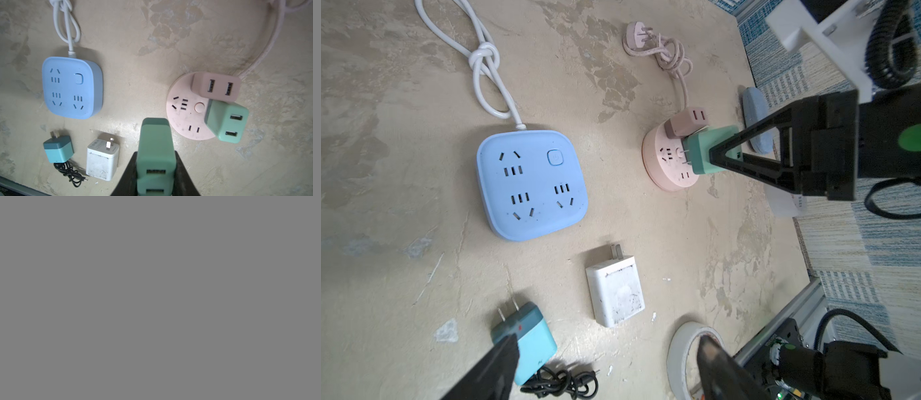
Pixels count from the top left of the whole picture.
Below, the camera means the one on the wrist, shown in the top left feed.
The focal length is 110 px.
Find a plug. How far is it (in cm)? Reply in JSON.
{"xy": [155, 134], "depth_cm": 8.6}
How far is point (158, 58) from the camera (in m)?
0.19
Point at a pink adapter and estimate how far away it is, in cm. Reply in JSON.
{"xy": [216, 86], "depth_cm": 11.5}
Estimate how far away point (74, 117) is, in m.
0.20
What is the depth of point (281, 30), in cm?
16.0
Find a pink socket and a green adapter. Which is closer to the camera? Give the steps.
Pink socket: pixel (179, 121), depth ≈ 17.4 cm
Green adapter: pixel (226, 118), depth ≈ 12.0 cm
Compare the depths: 12.0 < 17.4
Answer: green adapter
